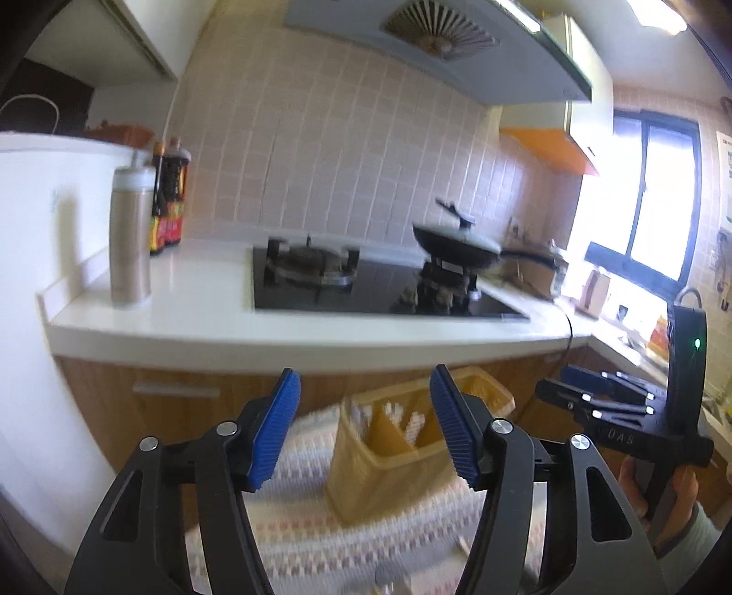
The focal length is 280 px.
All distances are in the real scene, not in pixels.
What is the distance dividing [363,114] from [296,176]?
0.31 m

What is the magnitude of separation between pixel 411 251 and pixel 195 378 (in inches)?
35.62

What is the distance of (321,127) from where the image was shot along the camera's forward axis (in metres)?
0.76

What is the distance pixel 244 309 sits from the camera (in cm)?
40.6

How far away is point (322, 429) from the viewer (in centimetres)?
37.0

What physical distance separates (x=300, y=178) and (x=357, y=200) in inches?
8.21

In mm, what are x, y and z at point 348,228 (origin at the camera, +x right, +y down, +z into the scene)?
(-59, -261, 942)

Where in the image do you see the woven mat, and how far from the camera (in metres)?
(298, 531), 0.217 metres

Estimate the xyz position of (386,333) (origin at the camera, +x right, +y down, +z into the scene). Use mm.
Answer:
(32, 47, 447)

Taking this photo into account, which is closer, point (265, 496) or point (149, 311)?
point (265, 496)

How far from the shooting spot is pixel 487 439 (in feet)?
0.25

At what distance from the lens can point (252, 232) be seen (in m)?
0.82

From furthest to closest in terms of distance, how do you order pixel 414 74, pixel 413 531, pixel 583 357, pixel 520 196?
pixel 520 196 → pixel 583 357 → pixel 414 74 → pixel 413 531

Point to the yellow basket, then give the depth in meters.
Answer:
(366, 476), 0.186 meters

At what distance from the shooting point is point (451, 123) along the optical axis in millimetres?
900

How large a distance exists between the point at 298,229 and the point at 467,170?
2.368 feet

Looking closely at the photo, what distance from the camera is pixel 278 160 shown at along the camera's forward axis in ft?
2.49

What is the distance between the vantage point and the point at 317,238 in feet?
3.00

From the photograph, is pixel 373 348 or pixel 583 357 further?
pixel 583 357
